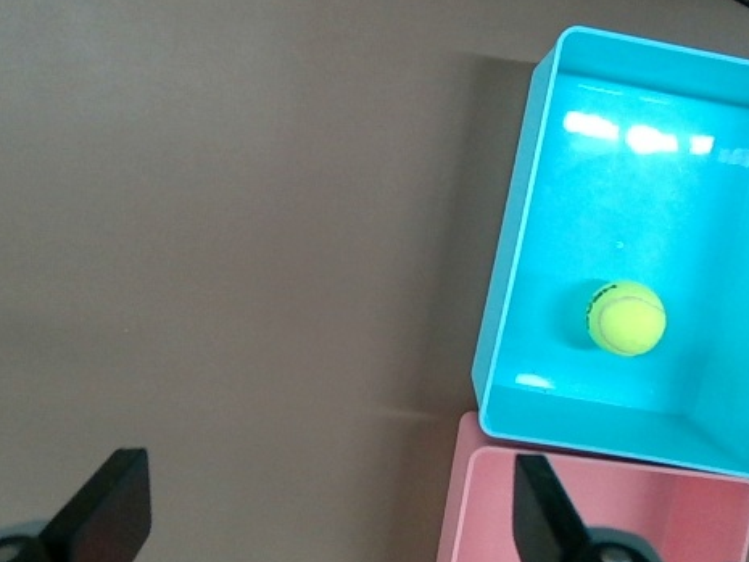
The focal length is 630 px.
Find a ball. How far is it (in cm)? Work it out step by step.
Location: (628, 321)
Edge pixels: (587, 319), (666, 319)
Apparent span = 666 - 587 = 79 px
Actual span ≈ 6.3 cm
Distance from the camera = focal length · actual span / apparent span = 630 · 6.3 / 79 = 50.2 cm
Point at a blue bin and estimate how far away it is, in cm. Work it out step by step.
Location: (511, 256)
Edge pixels: (623, 456), (705, 52)
Apparent span = √((705 - 623)² + (456 - 52)²) = 412 px
Actual span ≈ 31.8 cm
Distance from the camera = focal length · actual span / apparent span = 630 · 31.8 / 412 = 48.6 cm
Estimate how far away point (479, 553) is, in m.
0.602
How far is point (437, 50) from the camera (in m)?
0.550
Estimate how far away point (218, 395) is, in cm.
58.1
